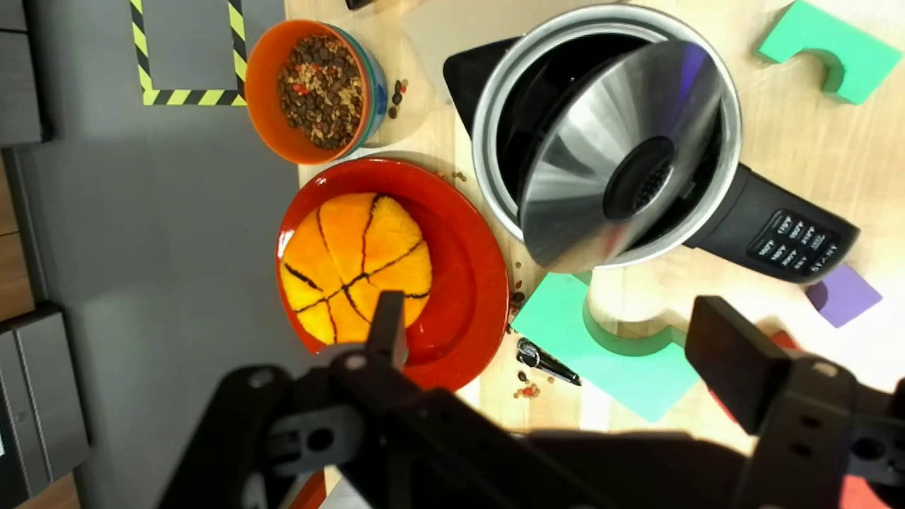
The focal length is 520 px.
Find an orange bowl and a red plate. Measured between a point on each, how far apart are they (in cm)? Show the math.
Orange bowl: at (268, 92), depth ≈ 47.6 cm
Red plate: at (466, 283), depth ≈ 50.6 cm
Gap in the image plane ≈ 25.4 cm
Depth gap = 50.6 − 47.6 = 3.0 cm
Straight-line distance = √(gap in the image plane² + depth gap²) = √(25.4² + 3.0²) = 25.6 cm
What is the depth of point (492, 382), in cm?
53.8
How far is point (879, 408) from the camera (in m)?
0.11
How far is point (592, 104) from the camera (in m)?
0.17
